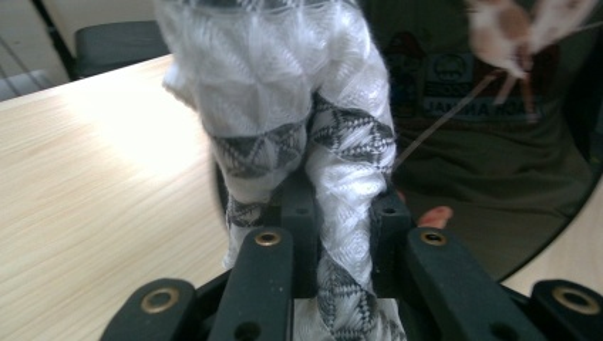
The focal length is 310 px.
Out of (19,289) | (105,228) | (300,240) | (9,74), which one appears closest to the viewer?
(300,240)

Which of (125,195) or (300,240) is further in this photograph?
(125,195)

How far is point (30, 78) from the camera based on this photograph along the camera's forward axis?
1.156 m

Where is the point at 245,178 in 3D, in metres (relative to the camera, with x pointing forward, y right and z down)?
(0.087, -0.016, 0.002)

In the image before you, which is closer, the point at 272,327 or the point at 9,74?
the point at 272,327

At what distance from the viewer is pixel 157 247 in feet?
0.716

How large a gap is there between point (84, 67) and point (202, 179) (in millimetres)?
886

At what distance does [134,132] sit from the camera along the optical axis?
311mm

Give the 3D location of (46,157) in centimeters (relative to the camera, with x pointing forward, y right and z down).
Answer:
(27.7, -23.1, -1.2)

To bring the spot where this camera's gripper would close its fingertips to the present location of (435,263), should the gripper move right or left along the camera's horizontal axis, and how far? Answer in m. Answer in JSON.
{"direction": "right", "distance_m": 0.017}

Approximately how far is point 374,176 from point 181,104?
324mm

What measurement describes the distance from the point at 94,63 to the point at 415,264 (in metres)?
1.102

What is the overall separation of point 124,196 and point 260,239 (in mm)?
223

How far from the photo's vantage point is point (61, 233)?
221mm

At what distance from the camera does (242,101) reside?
2.91 inches

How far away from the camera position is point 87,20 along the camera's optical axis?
1126 millimetres

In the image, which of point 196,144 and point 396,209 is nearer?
point 396,209

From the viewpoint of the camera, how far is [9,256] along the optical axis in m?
0.206

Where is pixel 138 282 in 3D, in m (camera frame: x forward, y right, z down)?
(0.199, -0.106, 0.072)

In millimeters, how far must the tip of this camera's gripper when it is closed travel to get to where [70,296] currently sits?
185

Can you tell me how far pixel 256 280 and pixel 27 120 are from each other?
1.251ft

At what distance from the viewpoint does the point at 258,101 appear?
75 millimetres

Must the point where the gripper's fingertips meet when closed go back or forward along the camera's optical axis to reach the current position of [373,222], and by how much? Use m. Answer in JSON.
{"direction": "back", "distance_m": 0.034}

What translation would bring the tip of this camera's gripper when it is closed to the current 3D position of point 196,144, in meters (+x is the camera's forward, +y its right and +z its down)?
(0.190, -0.113, -0.034)

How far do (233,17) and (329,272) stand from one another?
0.212 feet

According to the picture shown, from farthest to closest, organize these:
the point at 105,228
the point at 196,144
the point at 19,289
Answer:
the point at 196,144 → the point at 105,228 → the point at 19,289

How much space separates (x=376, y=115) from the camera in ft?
0.268
